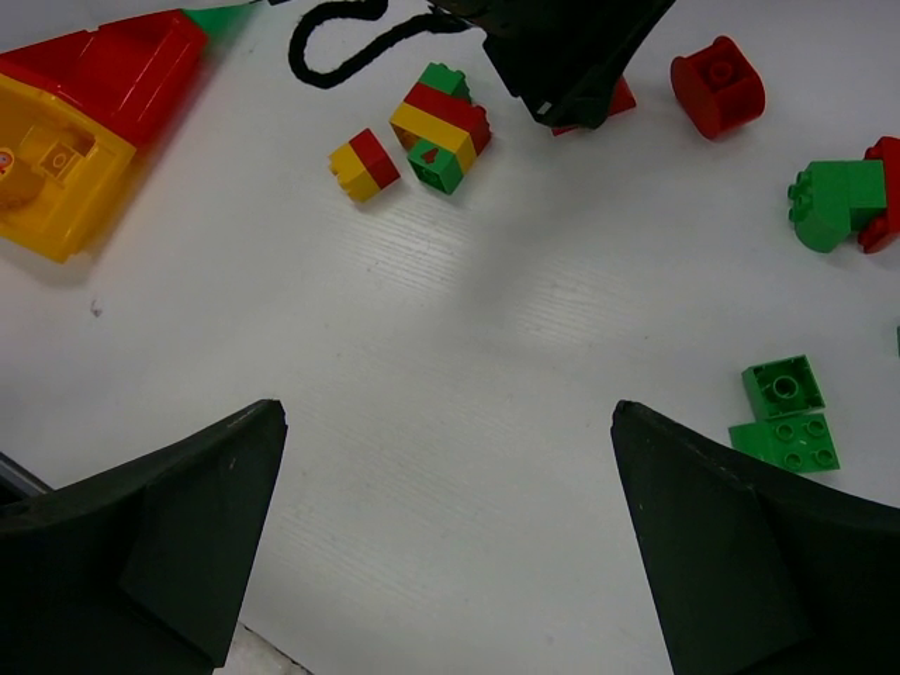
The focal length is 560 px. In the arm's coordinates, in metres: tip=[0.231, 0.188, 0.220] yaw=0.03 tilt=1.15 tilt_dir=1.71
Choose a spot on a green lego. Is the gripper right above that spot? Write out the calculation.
Green lego: pixel (782, 387)
Going straight down, the gripper lands at: (529, 460)
Offset right in the image ≈ 0.150 m
Offset up in the image ≈ 0.039 m
Image right, in the arm's axes = (cos(yaw), sin(yaw)) = (cos(0.03), sin(0.03)) = (1.000, 0.030)
Image up, in the arm's axes = (-sin(yaw), cos(yaw)) = (-0.030, 1.000)
Move = offset right · image right + offset up · image up = 0.150 · (1.000, 0.030) + 0.039 · (-0.030, 1.000) = (0.149, 0.043) m
Goal = tip + move = (0.231, 0.188) + (0.149, 0.043) = (0.380, 0.231) m
Distance to move = √(0.149² + 0.043²) = 0.155 m
Lined up (within 0.02 m)? 0.155 ≥ 0.02, so no
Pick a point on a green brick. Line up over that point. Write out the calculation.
Green brick: pixel (436, 165)
Going straight down, the gripper lands at: (529, 460)
Offset right in the image ≈ -0.054 m
Offset up in the image ≈ 0.203 m
Image right, in the arm's axes = (cos(yaw), sin(yaw)) = (cos(0.03), sin(0.03)) = (1.000, 0.030)
Image up, in the arm's axes = (-sin(yaw), cos(yaw)) = (-0.030, 1.000)
Move = offset right · image right + offset up · image up = -0.054 · (1.000, 0.030) + 0.203 · (-0.030, 1.000) = (-0.060, 0.201) m
Goal = tip + move = (0.231, 0.188) + (-0.060, 0.201) = (0.171, 0.389) m
Distance to move = √((-0.060)² + 0.201²) = 0.210 m
Lined up already (within 0.02 m)? 0.210 ≥ 0.02, so no
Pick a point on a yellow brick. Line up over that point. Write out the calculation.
Yellow brick: pixel (411, 123)
Going straight down, the gripper lands at: (529, 460)
Offset right in the image ≈ -0.073 m
Offset up in the image ≈ 0.241 m
Image right, in the arm's axes = (cos(yaw), sin(yaw)) = (cos(0.03), sin(0.03)) = (1.000, 0.030)
Image up, in the arm's axes = (-sin(yaw), cos(yaw)) = (-0.030, 1.000)
Move = offset right · image right + offset up · image up = -0.073 · (1.000, 0.030) + 0.241 · (-0.030, 1.000) = (-0.080, 0.239) m
Goal = tip + move = (0.231, 0.188) + (-0.080, 0.239) = (0.151, 0.427) m
Distance to move = √((-0.080)² + 0.239²) = 0.252 m
Lined up already (within 0.02 m)? 0.252 ≥ 0.02, so no
